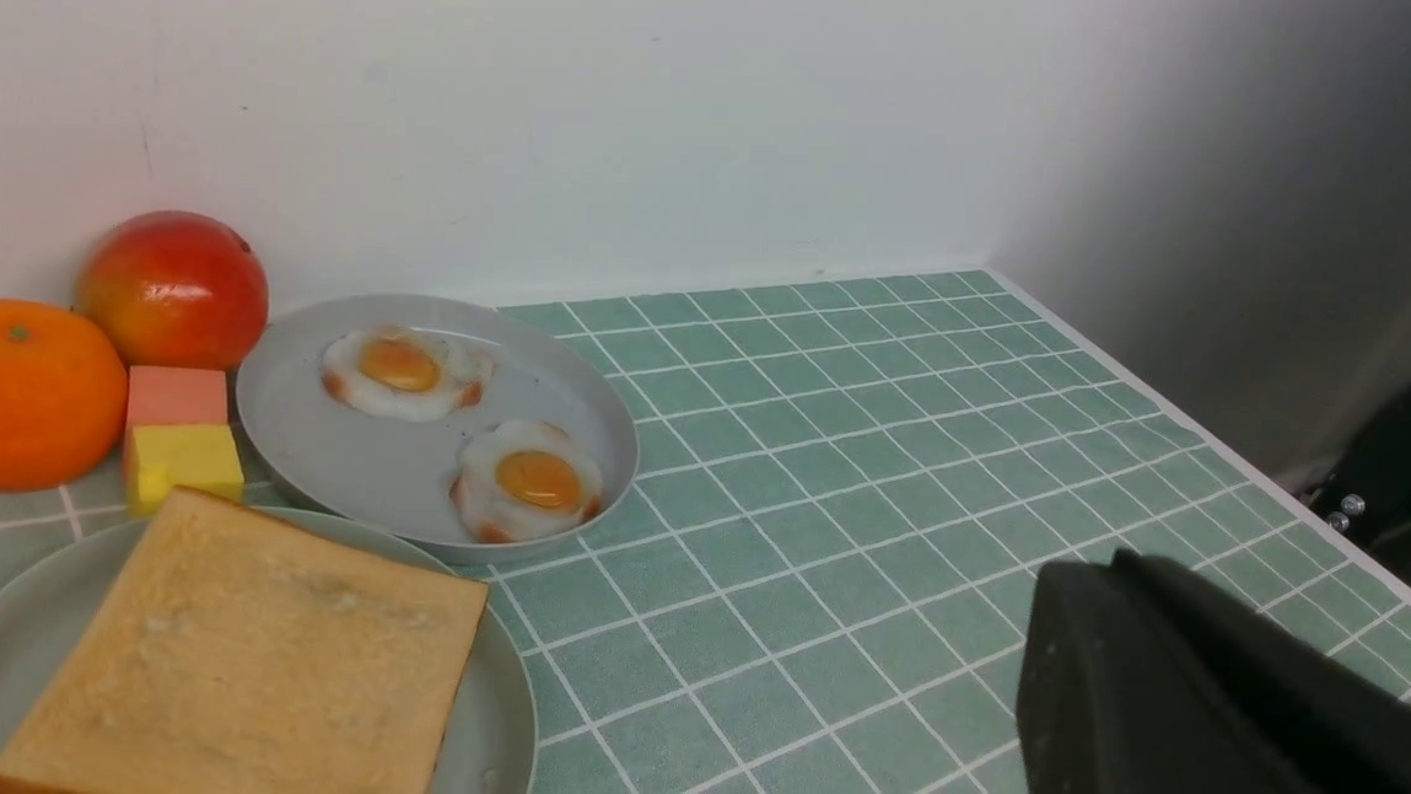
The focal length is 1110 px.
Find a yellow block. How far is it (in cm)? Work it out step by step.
Pixel: (182, 454)
Endpoints: (125, 471), (241, 471)
Size in the image = 241 - 125 = 116 px
Actual size ≈ 4.1 cm
Depth = focal length * actual size / size in the image = 1110 * 4.1 / 116 = 39.2 cm
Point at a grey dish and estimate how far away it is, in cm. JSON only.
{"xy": [367, 466], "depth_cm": 48.6}
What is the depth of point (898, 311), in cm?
82.5
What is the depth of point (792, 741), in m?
0.454
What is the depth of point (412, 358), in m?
0.537
